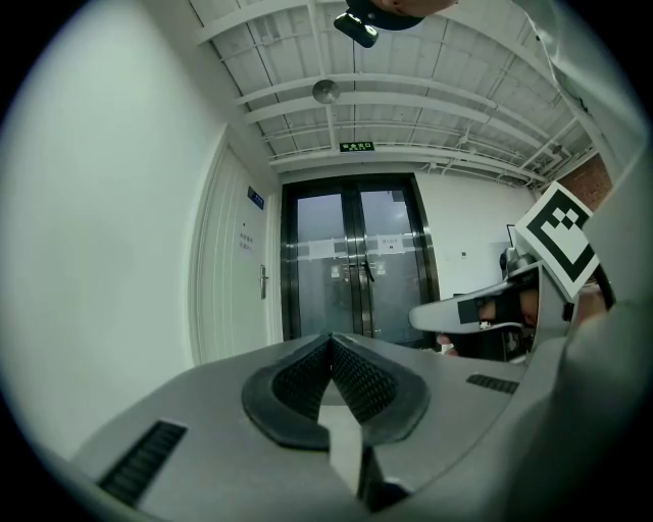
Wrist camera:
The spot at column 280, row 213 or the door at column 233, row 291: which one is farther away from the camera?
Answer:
spot at column 280, row 213
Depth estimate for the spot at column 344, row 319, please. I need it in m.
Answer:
1.76
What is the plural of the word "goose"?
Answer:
Geese
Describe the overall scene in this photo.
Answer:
This is a fisheye view of an indoor room with white walls and a white ceiling with exposed beams. A grey gripper with dark textured fingers fills the lower part, and dark-framed glass doors stand at the far end with a white door on the left. On the right there is a black and white square marker and part of a desk area.
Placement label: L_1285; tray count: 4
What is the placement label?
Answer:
L_1285
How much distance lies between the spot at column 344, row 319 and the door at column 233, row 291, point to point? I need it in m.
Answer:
1.26
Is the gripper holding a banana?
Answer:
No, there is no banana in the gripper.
